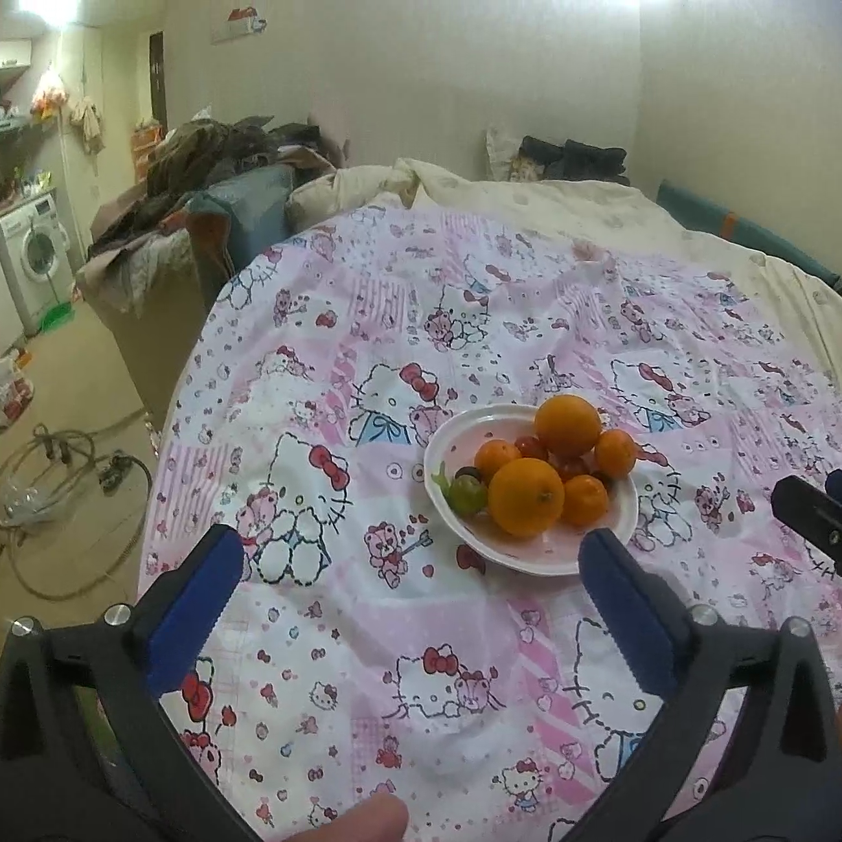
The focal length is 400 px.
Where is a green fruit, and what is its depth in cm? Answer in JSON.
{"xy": [466, 495], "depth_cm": 30.8}
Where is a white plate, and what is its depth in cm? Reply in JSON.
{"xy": [549, 554], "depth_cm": 29.5}
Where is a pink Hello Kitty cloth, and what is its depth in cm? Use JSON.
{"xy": [369, 659], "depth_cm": 22.4}
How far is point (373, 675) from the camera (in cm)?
21.5
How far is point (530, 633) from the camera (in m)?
0.25
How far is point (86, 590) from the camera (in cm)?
65.5
